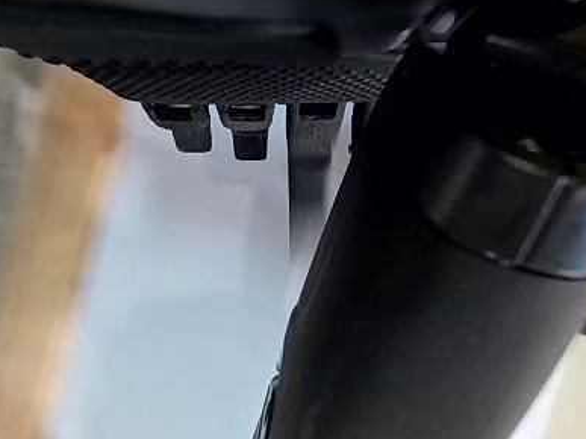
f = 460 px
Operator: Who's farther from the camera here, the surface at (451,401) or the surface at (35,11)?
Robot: The surface at (451,401).
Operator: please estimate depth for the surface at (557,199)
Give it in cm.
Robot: 6.0 centimetres.
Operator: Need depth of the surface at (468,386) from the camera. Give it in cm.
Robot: 8.0 centimetres.
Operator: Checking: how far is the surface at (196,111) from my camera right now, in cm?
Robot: 13.8 centimetres.
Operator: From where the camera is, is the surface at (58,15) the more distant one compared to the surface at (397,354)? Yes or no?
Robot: No.
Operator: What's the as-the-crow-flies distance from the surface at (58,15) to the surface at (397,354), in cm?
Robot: 7.3 centimetres.
